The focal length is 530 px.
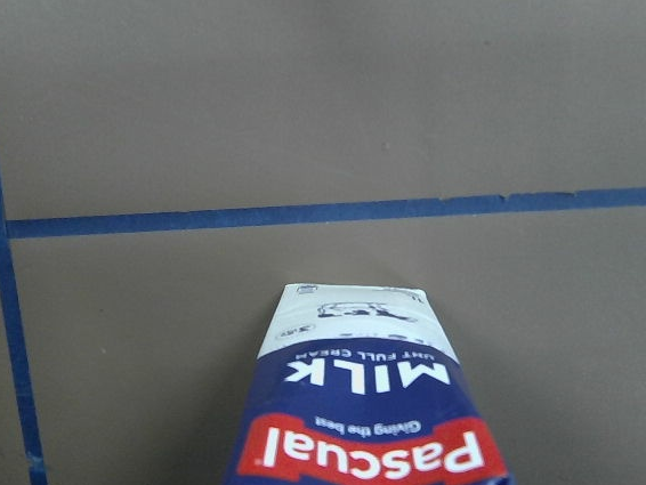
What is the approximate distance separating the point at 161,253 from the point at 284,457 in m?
0.19

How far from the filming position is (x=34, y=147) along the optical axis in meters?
0.28

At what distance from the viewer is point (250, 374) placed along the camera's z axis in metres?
0.29

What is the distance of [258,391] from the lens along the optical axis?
0.505 ft

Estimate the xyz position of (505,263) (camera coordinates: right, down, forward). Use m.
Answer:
(0.096, 0.011, 0.279)

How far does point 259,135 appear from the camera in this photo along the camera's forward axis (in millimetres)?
272

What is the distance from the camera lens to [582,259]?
277mm

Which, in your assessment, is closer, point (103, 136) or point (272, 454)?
point (272, 454)

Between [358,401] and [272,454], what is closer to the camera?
[272,454]

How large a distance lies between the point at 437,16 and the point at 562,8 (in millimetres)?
61

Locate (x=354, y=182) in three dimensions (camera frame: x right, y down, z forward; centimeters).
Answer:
(1.6, -3.1, 27.4)

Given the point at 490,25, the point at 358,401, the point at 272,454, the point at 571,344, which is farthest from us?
the point at 571,344

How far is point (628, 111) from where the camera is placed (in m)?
0.26

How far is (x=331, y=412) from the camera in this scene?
0.448 ft

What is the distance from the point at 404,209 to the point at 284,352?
12.6 centimetres

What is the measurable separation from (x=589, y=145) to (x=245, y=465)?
235 mm

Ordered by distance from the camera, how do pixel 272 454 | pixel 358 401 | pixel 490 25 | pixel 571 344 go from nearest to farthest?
pixel 272 454
pixel 358 401
pixel 490 25
pixel 571 344

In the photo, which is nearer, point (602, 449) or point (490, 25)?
point (490, 25)

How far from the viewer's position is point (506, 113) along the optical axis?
0.27m

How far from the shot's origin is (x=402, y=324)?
197mm

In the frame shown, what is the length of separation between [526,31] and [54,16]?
0.23m

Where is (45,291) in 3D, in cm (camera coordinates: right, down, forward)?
(-14.9, 2.6, 28.9)

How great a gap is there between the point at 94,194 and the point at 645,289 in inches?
11.63
